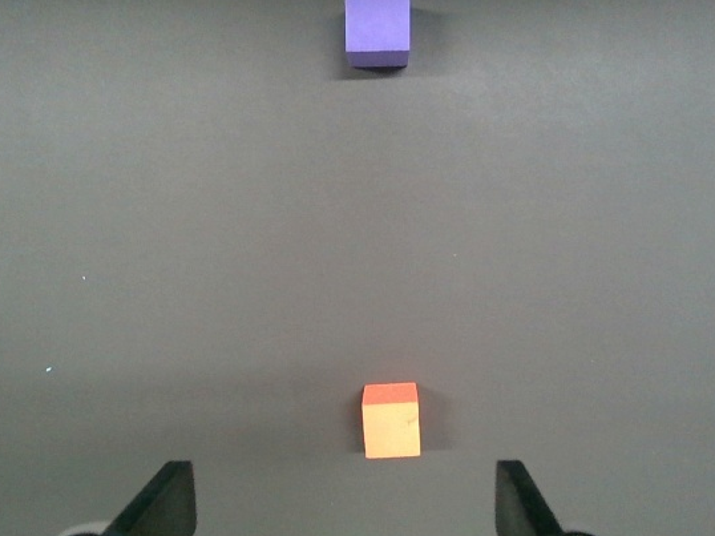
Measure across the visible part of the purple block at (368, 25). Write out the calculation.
Real size ≈ 6.1 cm
Edges: (345, 26), (409, 24)
Size in the image = √((409 - 345)² + (26 - 24)²) = 64 px
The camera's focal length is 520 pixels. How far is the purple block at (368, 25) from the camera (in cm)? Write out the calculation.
Depth = focal length · real size / size in the image = 520 · 6.1 / 64 = 49.6 cm
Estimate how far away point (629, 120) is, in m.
0.546
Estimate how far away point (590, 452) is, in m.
0.616
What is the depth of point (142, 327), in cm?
60.9
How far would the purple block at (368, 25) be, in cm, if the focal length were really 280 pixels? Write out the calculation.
Depth = focal length · real size / size in the image = 280 · 6.1 / 64 = 26.7 cm
